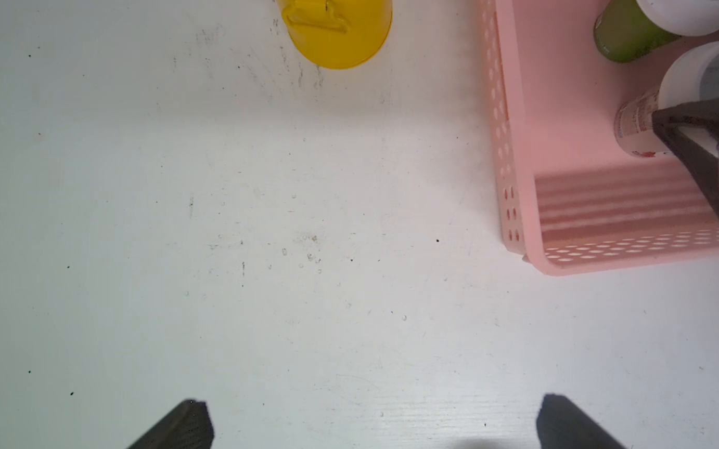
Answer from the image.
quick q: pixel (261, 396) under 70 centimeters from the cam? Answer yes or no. yes
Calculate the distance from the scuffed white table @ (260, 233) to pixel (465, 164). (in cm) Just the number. 18.1
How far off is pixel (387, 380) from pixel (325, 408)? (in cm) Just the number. 5.6
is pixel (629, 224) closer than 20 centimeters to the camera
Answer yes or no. no
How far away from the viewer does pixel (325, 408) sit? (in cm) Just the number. 29.5
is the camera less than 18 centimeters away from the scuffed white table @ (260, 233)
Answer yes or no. no
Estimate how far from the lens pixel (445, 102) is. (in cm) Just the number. 29.1
